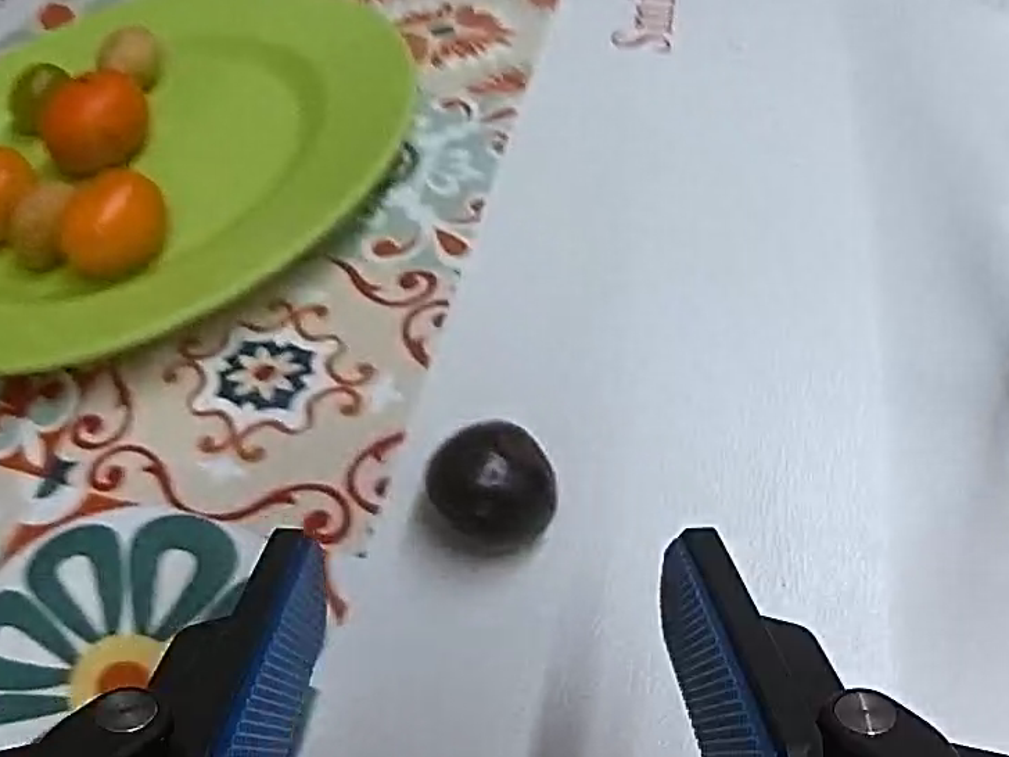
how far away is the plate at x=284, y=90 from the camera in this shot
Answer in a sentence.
Looking through the camera, the plate at x=284, y=90 is about 30.6 centimetres away.

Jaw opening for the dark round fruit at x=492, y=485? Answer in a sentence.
Edge to edge, the dark round fruit at x=492, y=485 spans 2.5 centimetres.

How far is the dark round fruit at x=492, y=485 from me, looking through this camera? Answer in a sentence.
In this image, the depth of the dark round fruit at x=492, y=485 is roughly 17.3 centimetres.

